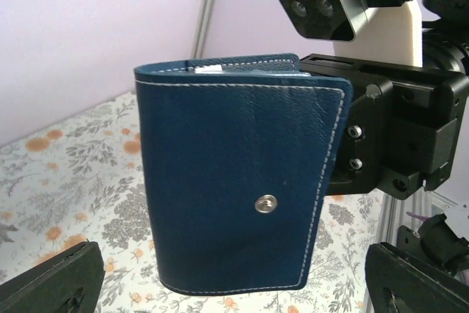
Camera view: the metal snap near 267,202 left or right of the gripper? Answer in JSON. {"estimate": "right"}
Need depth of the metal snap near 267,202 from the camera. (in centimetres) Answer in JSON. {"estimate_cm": 11.5}
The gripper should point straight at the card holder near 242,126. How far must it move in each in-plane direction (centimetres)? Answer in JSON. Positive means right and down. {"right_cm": 0.3, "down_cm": -3.9}
